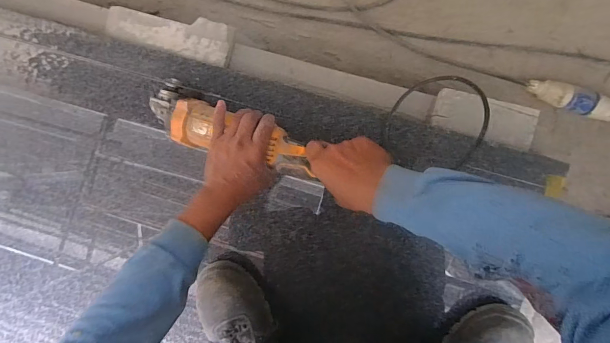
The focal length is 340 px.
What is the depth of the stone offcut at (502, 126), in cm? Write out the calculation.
Edges: (433, 105), (534, 131)
Real size ≈ 17.5 cm
Apparent size = √((534 − 433)² + (131 − 105)²) = 104 px
Distance = focal length × real size / apparent size = 340 × 17.5 / 104 = 57.2 cm
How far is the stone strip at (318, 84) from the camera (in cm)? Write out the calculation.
Edges: (230, 55), (430, 109)
Real size ≈ 37.6 cm
Apparent size = √((430 − 230)² + (109 − 55)²) = 207 px
Distance = focal length × real size / apparent size = 340 × 37.6 / 207 = 61.8 cm
